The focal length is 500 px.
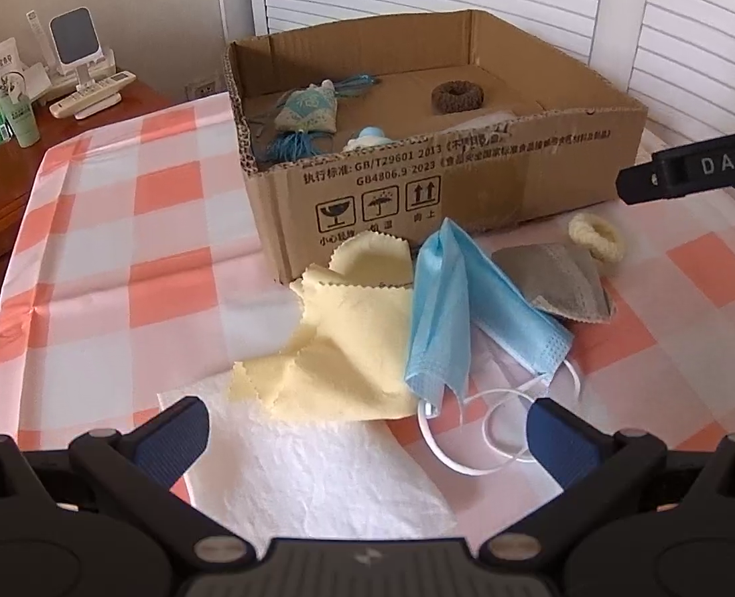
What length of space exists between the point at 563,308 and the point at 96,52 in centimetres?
70.6

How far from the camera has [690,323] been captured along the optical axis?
251mm

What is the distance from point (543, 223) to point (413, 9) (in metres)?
0.51

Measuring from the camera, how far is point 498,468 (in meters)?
0.20

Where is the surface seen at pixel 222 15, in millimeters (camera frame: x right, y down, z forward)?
(-315, -609, 922)

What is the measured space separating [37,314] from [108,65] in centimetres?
60.6

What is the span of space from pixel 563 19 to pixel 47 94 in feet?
2.53

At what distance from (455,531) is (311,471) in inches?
2.62

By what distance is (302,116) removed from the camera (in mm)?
355

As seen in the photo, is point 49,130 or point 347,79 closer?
point 347,79

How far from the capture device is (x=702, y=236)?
29.7cm

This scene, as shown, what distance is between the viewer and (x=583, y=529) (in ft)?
0.21

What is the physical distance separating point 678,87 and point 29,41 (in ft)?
3.33

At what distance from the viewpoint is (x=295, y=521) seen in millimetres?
193

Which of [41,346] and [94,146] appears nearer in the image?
[41,346]

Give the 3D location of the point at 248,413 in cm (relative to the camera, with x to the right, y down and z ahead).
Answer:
(-5.4, 5.3, 22.1)

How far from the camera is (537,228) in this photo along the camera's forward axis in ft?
1.02

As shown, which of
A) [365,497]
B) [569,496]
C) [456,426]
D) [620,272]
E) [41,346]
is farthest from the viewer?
[620,272]

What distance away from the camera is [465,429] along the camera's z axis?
21.9 centimetres

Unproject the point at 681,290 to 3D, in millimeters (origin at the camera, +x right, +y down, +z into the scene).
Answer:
(196, -4, 267)

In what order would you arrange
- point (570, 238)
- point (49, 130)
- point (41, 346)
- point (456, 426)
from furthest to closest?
1. point (49, 130)
2. point (570, 238)
3. point (41, 346)
4. point (456, 426)

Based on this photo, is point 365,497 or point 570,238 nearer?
point 365,497

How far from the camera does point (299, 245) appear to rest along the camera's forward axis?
0.26 metres
